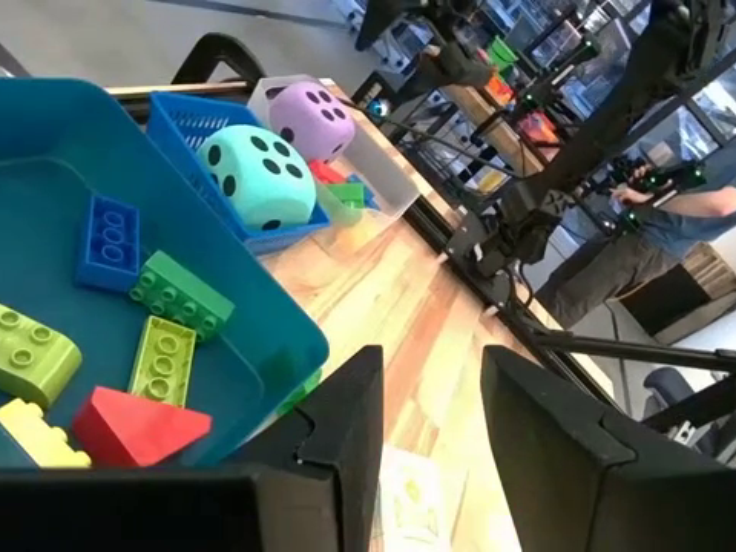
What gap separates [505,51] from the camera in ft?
8.06

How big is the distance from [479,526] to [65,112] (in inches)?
18.13

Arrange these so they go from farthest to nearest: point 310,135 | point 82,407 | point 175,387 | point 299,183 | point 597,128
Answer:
point 597,128 → point 310,135 → point 299,183 → point 175,387 → point 82,407

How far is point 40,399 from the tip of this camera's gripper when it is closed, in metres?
0.24

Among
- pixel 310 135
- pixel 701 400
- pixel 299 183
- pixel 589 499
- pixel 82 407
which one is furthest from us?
pixel 701 400

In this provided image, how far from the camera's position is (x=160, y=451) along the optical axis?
0.26 metres

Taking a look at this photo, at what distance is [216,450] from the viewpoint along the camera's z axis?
312 millimetres

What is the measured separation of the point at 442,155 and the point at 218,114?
2.79 meters

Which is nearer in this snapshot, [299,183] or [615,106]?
[299,183]

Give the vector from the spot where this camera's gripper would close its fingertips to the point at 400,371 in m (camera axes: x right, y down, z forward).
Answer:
(0.018, 0.076, 0.390)

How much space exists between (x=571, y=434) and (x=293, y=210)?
1.245ft

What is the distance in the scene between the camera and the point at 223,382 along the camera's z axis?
0.35m

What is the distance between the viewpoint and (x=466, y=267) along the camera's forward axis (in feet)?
2.36

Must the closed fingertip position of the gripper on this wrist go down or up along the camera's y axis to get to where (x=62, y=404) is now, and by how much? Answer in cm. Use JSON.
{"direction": "down", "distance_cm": 4.9}

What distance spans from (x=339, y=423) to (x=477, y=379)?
544 mm

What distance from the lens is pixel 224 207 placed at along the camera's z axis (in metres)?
0.39

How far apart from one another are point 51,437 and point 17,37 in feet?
6.41

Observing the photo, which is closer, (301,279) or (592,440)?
(592,440)

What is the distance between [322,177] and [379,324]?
0.554ft

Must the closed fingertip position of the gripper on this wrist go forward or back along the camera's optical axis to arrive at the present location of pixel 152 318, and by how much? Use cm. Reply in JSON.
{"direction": "forward", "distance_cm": 21.8}

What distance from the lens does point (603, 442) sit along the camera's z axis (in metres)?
0.06

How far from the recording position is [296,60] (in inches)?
122.14

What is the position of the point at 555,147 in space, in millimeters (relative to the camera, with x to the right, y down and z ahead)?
(774, -527, 2006)

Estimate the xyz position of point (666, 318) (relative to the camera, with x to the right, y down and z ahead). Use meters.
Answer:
(2.726, 0.385, 4.373)

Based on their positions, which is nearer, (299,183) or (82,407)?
(82,407)

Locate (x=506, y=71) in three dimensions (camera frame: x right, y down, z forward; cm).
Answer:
(67.5, -99.3, 237.9)

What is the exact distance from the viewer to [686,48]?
19.43 inches
